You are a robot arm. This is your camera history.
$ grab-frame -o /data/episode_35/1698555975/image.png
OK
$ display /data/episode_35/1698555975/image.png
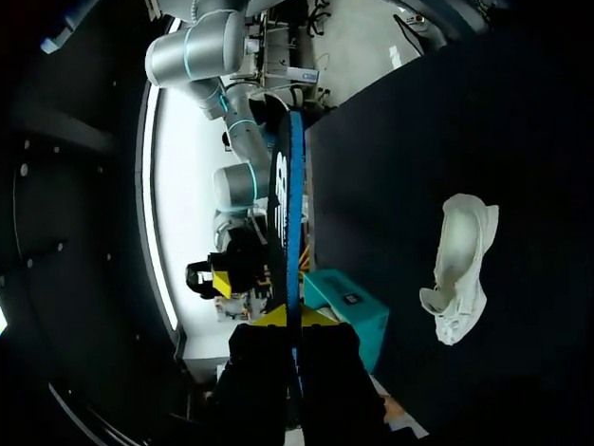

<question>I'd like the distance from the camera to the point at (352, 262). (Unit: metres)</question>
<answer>From the look of it, the point at (352, 262) is 0.69 metres from the camera.</answer>
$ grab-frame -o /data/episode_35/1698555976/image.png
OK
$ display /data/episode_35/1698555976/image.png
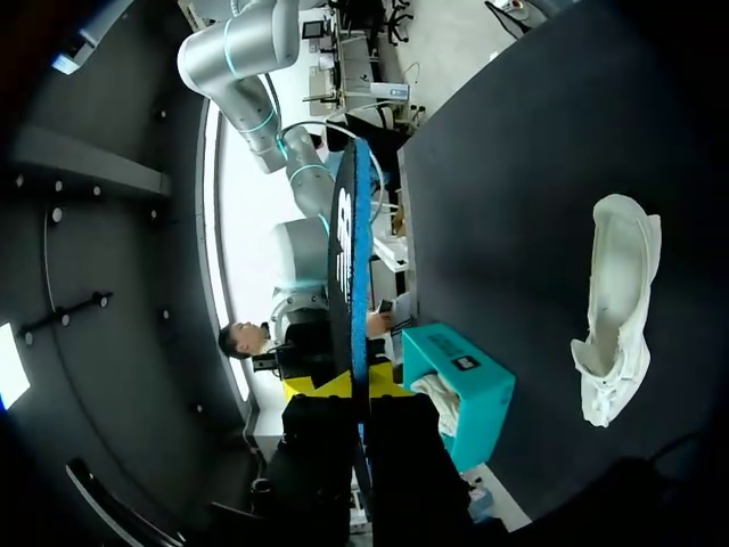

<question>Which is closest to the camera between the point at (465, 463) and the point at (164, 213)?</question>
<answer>Of the point at (465, 463) and the point at (164, 213), the shallower in depth is the point at (465, 463).</answer>
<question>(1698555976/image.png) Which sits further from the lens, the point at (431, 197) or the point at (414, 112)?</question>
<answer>Comparing the point at (414, 112) with the point at (431, 197), the object at greater depth is the point at (414, 112).</answer>
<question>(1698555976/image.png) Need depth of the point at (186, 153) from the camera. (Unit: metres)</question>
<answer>The distance between the camera and the point at (186, 153) comes out to 2.22 metres.</answer>
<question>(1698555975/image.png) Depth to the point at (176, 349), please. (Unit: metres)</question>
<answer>The distance between the lens and the point at (176, 349) is 2.56 metres.</answer>
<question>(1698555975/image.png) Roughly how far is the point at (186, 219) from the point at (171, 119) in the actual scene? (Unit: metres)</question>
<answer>The direct distance between the point at (186, 219) and the point at (171, 119) works out to 1.72 metres.</answer>
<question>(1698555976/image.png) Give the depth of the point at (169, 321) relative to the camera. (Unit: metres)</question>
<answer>The distance between the camera and the point at (169, 321) comes out to 2.38 metres.</answer>
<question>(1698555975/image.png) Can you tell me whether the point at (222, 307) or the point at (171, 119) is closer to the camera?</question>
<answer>Checking the point at (222, 307) against the point at (171, 119), the one with less depth is the point at (171, 119).</answer>
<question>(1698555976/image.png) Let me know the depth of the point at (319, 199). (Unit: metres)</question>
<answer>Looking through the camera, the point at (319, 199) is about 0.42 metres away.</answer>
